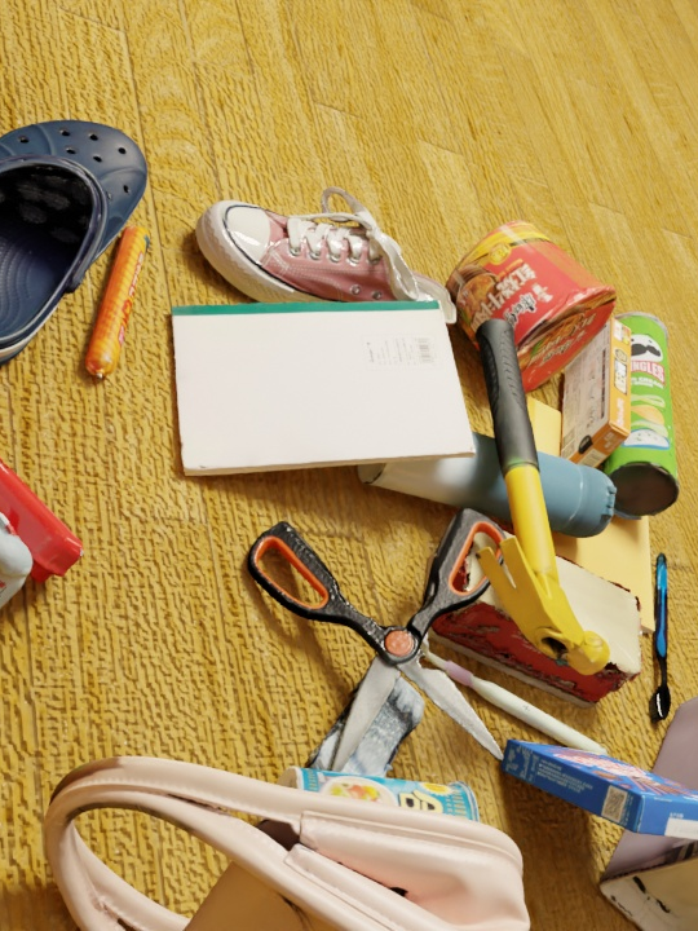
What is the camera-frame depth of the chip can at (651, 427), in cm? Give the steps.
Edge pixels: (630, 312), (644, 516)
Real size parallel to the image plane ~ 19.6 cm
Apparent size = sqrt((644 - 630)**2 + (516 - 312)**2) = 204 px
Focal length ~ 1190 px
Depth = focal length * real size / apparent size = 1190 * 19.6 / 204 = 114.3 cm
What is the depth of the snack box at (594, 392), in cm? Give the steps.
Edge pixels: (601, 328), (599, 466)
Real size parallel to the image plane ~ 12.7 cm
Apparent size = sqrt((601 - 599)**2 + (466 - 328)**2) = 138 px
Depth = focal length * real size / apparent size = 1190 * 12.7 / 138 = 109.5 cm
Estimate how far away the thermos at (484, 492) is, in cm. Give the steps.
Edge pixels: (361, 466), (605, 529)
Real size parallel to the image plane ~ 20.4 cm
Apparent size = sqrt((605 - 361)**2 + (529 - 466)**2) = 252 px
Depth = focal length * real size / apparent size = 1190 * 20.4 / 252 = 96.3 cm
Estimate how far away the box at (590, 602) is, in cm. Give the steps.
Edge pixels: (431, 633), (642, 668)
Real size parallel to the image plane ~ 16.4 cm
Apparent size = sqrt((642 - 431)**2 + (668 - 633)**2) = 214 px
Depth = focal length * real size / apparent size = 1190 * 16.4 / 214 = 91.2 cm
